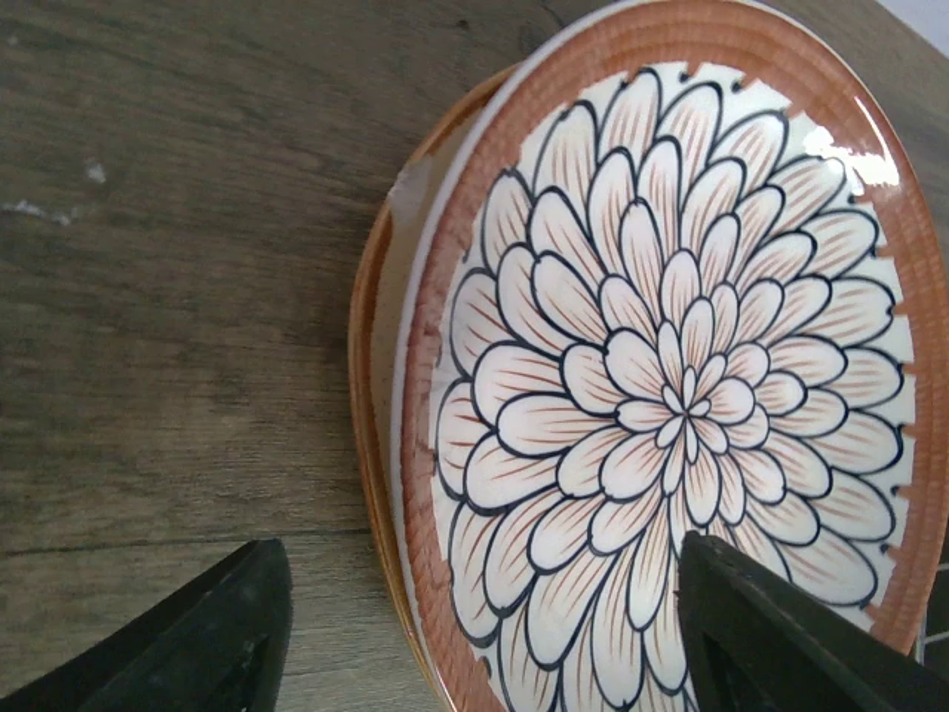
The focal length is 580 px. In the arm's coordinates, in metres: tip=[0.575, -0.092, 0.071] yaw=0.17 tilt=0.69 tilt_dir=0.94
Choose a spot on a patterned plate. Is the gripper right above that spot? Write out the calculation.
Patterned plate: at (673, 319)
Where the gripper would land: (446, 551)
Gap right in the picture ≈ 0.084 m
Gap up in the picture ≈ 0.048 m
Picture right, in the arm's axes = (cos(yaw), sin(yaw)) = (cos(0.17), sin(0.17)) = (0.986, 0.169)
Picture up, in the arm's axes = (-sin(yaw), cos(yaw)) = (-0.169, 0.986)
Move = gap right × picture right + gap up × picture up = 0.084 × (0.986, 0.169) + 0.048 × (-0.169, 0.986) = (0.075, 0.062) m
New position = tip + move = (0.575, -0.092) + (0.075, 0.062) = (0.650, -0.030) m
Length of the move = √(0.075² + 0.062²) = 0.097 m
Lined up (within 0.02 m)? 0.097 ≥ 0.02, so no
